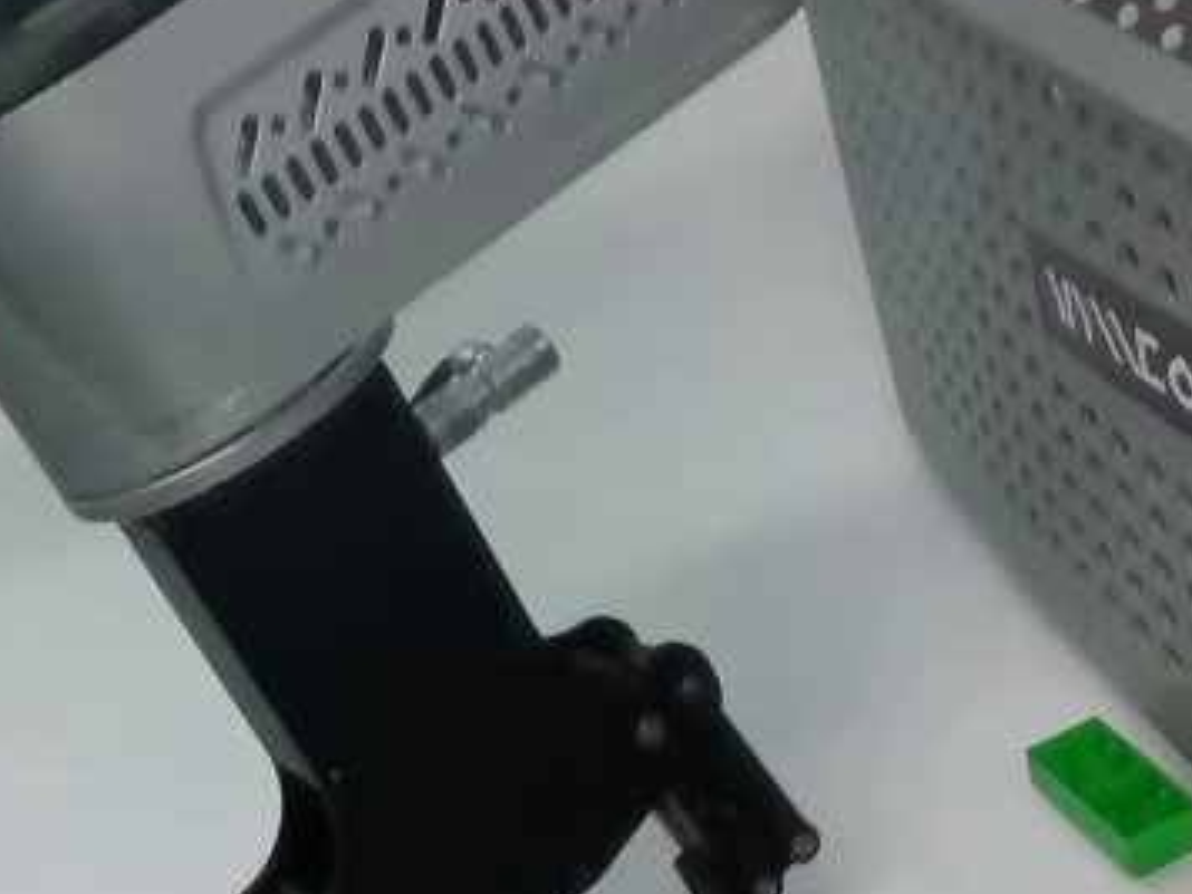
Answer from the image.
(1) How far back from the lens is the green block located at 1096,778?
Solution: 37.7 centimeters
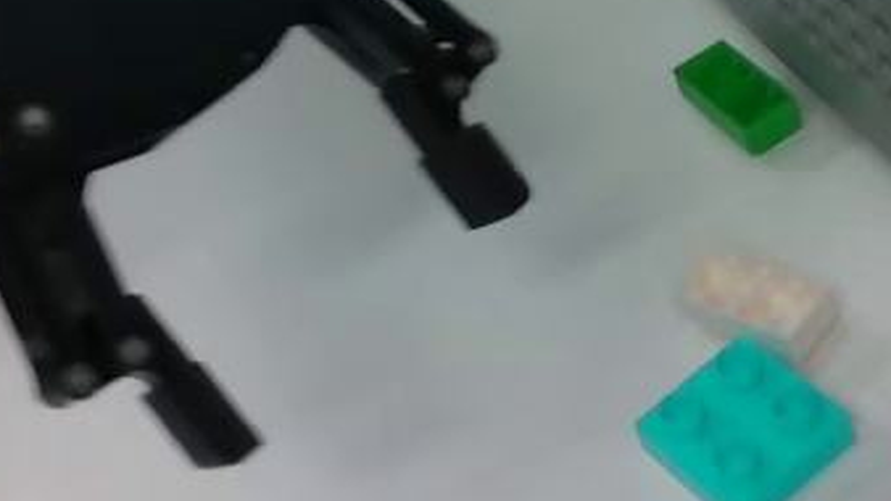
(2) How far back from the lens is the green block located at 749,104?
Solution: 38.2 centimeters
